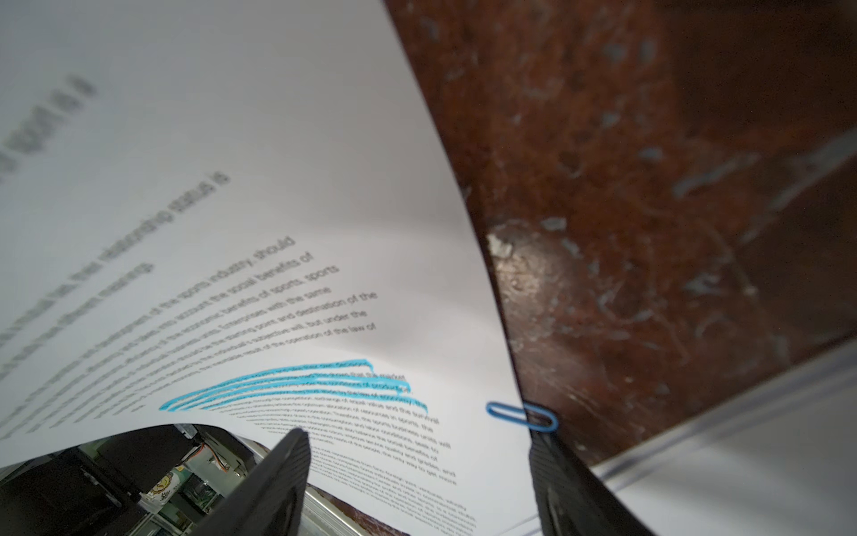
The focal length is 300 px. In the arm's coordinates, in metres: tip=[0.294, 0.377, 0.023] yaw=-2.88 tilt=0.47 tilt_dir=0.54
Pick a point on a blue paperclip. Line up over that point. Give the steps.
Blue paperclip: pixel (492, 406)
Where the gripper would land: (440, 399)
Gap right in the picture ≈ 0.018 m
Gap up in the picture ≈ 0.008 m, ignoring height (the point only appears below the landing spot because of the viewpoint)
Picture right, in the arm's axes = (cos(yaw), sin(yaw)) = (cos(-2.88), sin(-2.88)) = (-0.966, -0.259)
Picture up, in the arm's axes = (-sin(yaw), cos(yaw)) = (0.259, -0.966)
Move = gap right × picture right + gap up × picture up = 0.018 × (-0.966, -0.259) + 0.008 × (0.259, -0.966) = (-0.015, -0.012) m
Target = tip + move = (0.294, 0.377) + (-0.015, -0.012) = (0.279, 0.365) m
Distance to move = √((-0.015)² + (-0.012)²) = 0.019 m
Lined up already (within 0.02 m)? 0.019 < 0.02, so yes
